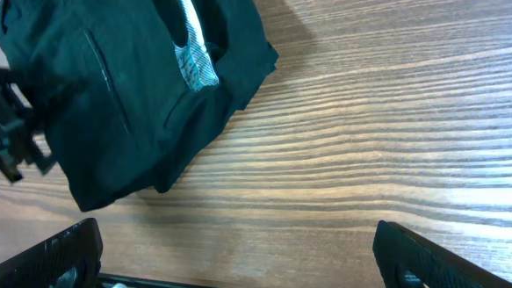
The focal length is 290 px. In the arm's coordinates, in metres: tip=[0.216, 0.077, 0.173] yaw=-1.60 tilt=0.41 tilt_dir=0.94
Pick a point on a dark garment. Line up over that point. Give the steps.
Dark garment: at (91, 27)
Where the gripper would land: (312, 129)
Error right in the picture ≈ -0.213 m
Error up in the picture ≈ 0.096 m
Picture right, in the arm's axes = (cos(yaw), sin(yaw)) = (cos(-1.60), sin(-1.60)) = (-0.029, -1.000)
Picture up, in the arm's axes = (-sin(yaw), cos(yaw)) = (1.000, -0.029)
Move = error right × picture right + error up × picture up = -0.213 × (-0.029, -1.000) + 0.096 × (1.000, -0.029) = (0.102, 0.210) m
Target = tip + move = (0.216, 0.077) + (0.102, 0.210) = (0.318, 0.287) m
Distance to move = √(0.102² + 0.210²) = 0.233 m
Lined up before moving (within 0.02 m)? 0.233 ≥ 0.02, so no
